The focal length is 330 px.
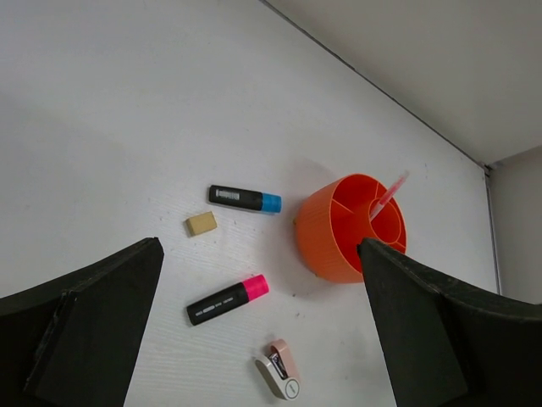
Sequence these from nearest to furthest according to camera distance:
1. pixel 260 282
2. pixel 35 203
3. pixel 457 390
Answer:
pixel 457 390 < pixel 35 203 < pixel 260 282

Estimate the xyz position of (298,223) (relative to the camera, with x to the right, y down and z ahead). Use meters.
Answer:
(0.036, 0.021, 0.469)

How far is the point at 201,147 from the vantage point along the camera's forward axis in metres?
0.447

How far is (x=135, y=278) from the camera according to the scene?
0.400 ft

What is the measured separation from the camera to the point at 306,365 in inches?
17.43

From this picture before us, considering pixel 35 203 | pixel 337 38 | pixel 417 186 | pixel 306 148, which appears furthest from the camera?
pixel 417 186

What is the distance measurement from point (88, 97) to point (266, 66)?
29.0 centimetres

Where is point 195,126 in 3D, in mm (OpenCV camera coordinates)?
(-106, -111, 451)

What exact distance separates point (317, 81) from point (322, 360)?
0.478 m

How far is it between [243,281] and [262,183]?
148 millimetres

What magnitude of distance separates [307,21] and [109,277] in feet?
2.210

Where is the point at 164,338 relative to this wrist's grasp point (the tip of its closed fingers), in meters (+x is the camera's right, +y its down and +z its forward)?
(-0.112, 0.125, 0.209)

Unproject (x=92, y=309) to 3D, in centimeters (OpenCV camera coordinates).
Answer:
(-5.1, 2.9, 9.3)

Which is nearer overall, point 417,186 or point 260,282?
point 260,282

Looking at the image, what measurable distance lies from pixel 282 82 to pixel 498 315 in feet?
1.840

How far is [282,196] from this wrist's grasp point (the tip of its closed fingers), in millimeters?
352

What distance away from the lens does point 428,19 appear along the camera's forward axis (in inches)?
23.48

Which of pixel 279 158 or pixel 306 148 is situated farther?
pixel 306 148

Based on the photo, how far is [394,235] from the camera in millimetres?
435

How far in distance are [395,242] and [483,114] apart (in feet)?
1.697

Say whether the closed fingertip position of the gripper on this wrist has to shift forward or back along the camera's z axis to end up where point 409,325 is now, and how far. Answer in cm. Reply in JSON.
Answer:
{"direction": "back", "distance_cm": 5.1}

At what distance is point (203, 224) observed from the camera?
1.330 ft

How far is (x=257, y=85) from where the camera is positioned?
1.758 ft

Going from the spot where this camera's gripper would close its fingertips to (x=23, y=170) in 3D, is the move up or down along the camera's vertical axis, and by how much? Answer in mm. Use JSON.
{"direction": "up", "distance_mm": 55}

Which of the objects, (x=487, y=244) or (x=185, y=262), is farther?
(x=487, y=244)

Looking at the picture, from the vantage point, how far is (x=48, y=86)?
36.4 cm

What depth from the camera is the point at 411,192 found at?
2.249 ft
